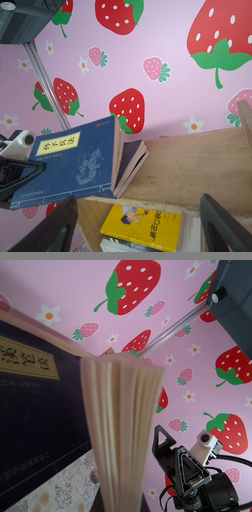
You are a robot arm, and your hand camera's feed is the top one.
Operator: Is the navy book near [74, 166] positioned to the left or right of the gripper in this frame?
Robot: Aligning the TCP with the navy book near [74, 166] requires a shift to the left.
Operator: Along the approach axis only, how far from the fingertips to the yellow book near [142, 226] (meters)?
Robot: The remaining forward travel before the fingers are even with the yellow book near [142, 226] is 0.138 meters.
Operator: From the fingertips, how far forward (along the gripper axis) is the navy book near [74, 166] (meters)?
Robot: Ignoring sideways offset, the navy book near [74, 166] is ahead of the fingertips along the gripper's pointing direction by 0.122 meters.
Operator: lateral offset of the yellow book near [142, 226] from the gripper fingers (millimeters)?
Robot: The lateral move that lines the hand up with the yellow book near [142, 226] is 11 millimeters right.
